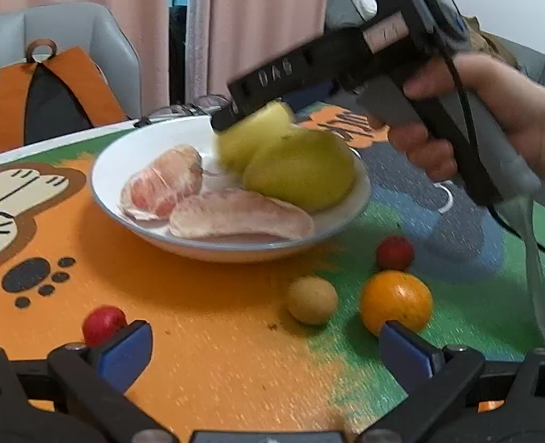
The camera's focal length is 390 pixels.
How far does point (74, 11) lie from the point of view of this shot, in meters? roughly 0.656 meters
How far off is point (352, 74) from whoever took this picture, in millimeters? roughly 224 millimeters
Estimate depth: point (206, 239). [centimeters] roughly 24.0 centimeters
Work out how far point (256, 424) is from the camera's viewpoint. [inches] roughly 6.2 inches
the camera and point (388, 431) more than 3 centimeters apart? yes
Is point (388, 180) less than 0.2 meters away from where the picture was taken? no
